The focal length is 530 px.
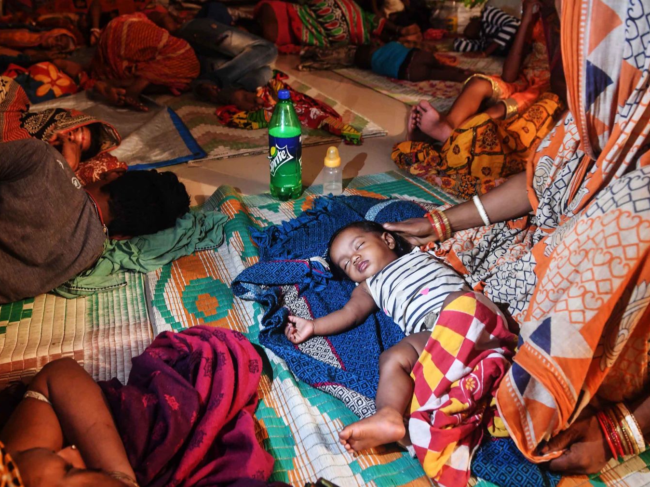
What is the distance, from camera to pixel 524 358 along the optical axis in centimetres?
110

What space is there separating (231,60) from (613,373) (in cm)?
330

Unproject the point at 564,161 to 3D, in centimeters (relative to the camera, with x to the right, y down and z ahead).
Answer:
(65, -22, 144)

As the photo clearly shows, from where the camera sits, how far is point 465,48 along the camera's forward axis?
4.94 metres

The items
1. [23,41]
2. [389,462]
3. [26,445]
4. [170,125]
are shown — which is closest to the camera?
[26,445]

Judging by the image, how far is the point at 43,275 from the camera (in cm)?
178

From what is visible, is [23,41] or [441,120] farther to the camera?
[23,41]

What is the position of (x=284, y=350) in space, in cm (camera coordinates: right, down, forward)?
(-12, 31, 154)

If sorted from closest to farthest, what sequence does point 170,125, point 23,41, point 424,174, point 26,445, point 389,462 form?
point 26,445
point 389,462
point 424,174
point 170,125
point 23,41

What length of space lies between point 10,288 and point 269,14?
386 centimetres

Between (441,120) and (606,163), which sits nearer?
(606,163)

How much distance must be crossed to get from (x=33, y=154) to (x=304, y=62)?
323 centimetres

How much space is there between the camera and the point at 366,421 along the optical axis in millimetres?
1245

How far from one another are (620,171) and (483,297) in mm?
461

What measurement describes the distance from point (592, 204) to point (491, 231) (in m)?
0.72

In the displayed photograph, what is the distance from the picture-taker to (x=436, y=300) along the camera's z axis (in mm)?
1540

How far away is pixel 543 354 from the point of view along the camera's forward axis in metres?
1.07

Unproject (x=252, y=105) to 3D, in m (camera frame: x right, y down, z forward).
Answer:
(-0.47, -0.90, 3.44)

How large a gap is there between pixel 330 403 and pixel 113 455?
58 cm

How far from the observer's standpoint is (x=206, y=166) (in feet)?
9.34

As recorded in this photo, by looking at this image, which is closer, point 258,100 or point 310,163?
point 310,163

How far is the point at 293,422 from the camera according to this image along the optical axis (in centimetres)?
138

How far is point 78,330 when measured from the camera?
5.47 feet
